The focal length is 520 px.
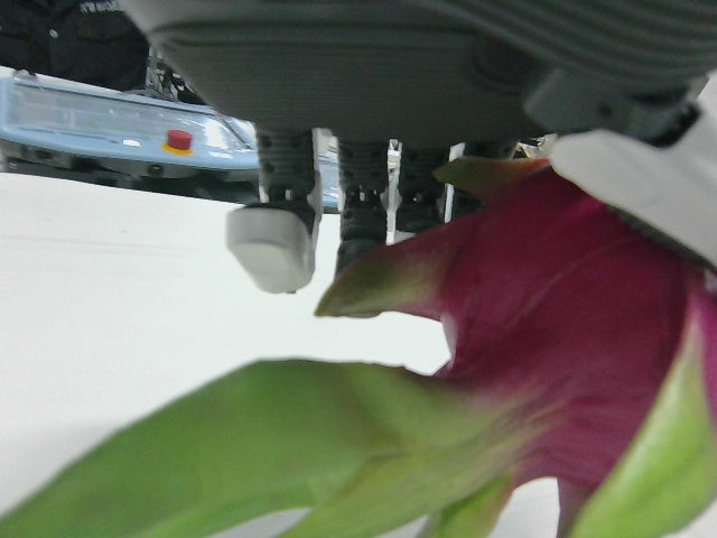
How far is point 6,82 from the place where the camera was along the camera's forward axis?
0.619m

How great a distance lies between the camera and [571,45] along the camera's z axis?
63 mm

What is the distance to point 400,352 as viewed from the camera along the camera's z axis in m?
0.419

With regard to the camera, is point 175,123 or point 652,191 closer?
point 652,191

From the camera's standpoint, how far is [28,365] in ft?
0.930

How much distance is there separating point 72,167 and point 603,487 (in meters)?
0.580

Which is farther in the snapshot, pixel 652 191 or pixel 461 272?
pixel 461 272

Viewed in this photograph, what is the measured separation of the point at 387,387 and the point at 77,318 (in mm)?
299

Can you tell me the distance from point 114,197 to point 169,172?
115mm

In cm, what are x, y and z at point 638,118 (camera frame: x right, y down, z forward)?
(3.8, -2.0, 7.0)

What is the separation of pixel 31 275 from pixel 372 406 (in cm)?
34.5

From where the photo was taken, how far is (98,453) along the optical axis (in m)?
0.083

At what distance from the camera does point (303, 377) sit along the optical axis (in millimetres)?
90

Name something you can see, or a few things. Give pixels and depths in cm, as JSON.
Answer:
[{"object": "dragon fruit", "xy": [561, 325], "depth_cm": 10.0}]

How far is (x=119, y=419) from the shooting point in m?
0.273

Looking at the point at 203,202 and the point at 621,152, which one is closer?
the point at 621,152

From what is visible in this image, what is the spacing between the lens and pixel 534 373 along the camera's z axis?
0.101 metres

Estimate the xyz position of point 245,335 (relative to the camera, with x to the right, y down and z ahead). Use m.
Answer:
(-0.082, 0.049, 0.372)
